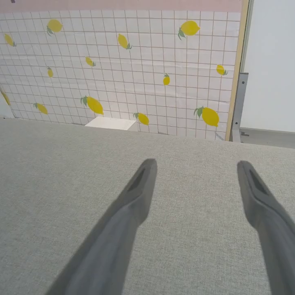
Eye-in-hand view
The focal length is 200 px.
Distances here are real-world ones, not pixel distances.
est. distance point (105, 232) to point (188, 93) ... 86.5 cm.
est. distance point (184, 283) to point (202, 122) ... 79.5 cm.
est. distance point (209, 276) to point (143, 69) ... 84.0 cm.
point (105, 232) distance from lens ... 7.3 cm.
viewer distance to point (184, 283) ... 19.9 cm.
